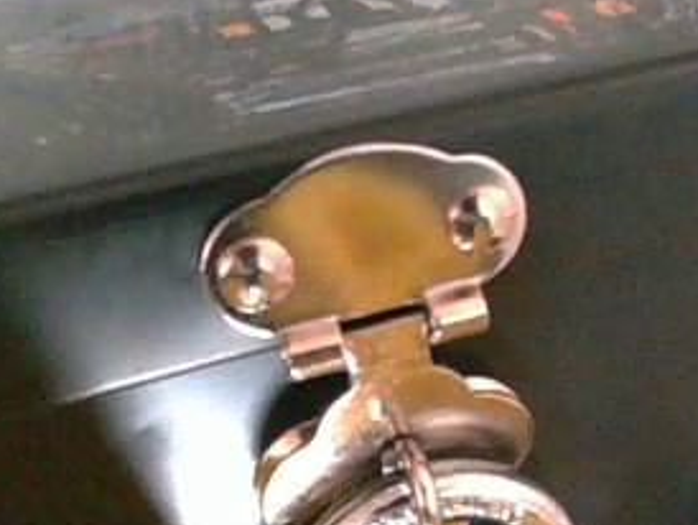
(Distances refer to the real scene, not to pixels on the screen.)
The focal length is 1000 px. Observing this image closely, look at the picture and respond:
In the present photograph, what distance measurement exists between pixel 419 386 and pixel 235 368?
14 mm

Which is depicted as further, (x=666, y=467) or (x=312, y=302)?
(x=666, y=467)

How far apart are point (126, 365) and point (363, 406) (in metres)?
0.017

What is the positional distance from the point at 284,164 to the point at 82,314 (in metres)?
0.017

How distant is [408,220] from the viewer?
6.9 centimetres

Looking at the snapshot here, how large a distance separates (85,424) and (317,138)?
2.7cm

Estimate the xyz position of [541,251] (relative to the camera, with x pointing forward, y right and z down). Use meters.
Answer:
(0.075, 0.015, -0.001)

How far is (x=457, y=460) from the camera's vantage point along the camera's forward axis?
0.076 metres

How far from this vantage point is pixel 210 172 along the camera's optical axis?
6.7 centimetres

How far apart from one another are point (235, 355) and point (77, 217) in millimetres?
15

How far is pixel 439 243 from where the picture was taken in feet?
0.231

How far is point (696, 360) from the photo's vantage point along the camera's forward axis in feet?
0.278

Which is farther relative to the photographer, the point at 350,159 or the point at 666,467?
the point at 666,467

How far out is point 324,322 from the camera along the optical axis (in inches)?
2.77

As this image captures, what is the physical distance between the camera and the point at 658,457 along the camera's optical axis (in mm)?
89

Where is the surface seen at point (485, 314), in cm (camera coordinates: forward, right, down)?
(7.3, 1.0, 0.4)

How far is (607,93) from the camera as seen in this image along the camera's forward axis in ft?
0.232

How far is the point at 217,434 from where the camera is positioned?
0.075m

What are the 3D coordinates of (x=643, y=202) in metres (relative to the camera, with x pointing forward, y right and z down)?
(0.075, 0.022, -0.004)
